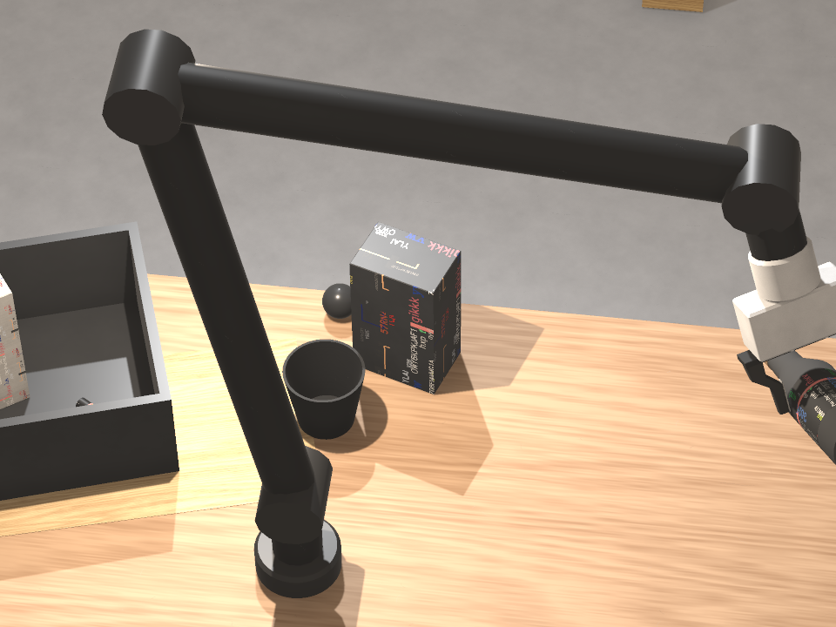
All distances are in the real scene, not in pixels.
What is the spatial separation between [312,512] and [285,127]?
513mm

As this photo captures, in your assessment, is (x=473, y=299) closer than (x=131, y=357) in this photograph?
No

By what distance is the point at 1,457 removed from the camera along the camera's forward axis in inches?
118.79

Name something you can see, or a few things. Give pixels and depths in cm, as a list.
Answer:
- box (406, 306): 307.4 cm
- ball (337, 300): 320.8 cm

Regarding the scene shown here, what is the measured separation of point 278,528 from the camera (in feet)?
9.527

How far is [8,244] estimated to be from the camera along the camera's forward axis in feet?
10.340

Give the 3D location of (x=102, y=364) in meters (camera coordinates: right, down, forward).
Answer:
(-0.349, 0.056, 3.190)

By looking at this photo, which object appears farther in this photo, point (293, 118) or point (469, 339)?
point (469, 339)

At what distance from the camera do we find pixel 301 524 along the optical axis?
289.5 centimetres

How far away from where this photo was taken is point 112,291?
3232 mm

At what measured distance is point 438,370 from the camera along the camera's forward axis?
3.146 metres

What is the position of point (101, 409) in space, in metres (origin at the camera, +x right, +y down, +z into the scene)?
(-0.329, 0.100, 2.996)

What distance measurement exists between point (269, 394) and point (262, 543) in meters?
0.265

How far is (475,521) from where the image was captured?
9.997 feet

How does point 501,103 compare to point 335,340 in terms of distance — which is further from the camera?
point 501,103

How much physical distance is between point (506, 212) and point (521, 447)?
4.678 ft

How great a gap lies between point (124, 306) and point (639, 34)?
68.30 inches

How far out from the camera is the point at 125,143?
461.3 centimetres
